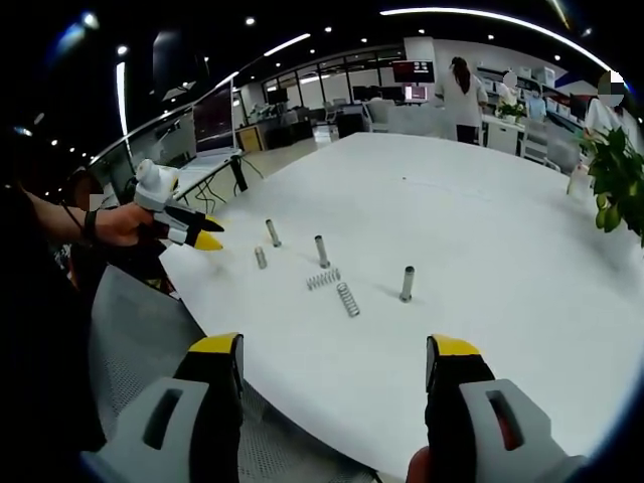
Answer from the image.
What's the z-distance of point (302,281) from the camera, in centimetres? Roughly 33.3 centimetres from the viewpoint.
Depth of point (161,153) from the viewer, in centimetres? Estimated at 403.8 centimetres.
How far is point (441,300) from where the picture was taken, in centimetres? I'd estimate 25.9 centimetres.
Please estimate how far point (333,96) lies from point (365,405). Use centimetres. That's roughly 638.4 centimetres.
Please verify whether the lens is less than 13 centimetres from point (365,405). no
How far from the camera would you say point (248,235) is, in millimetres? Around 464 millimetres.
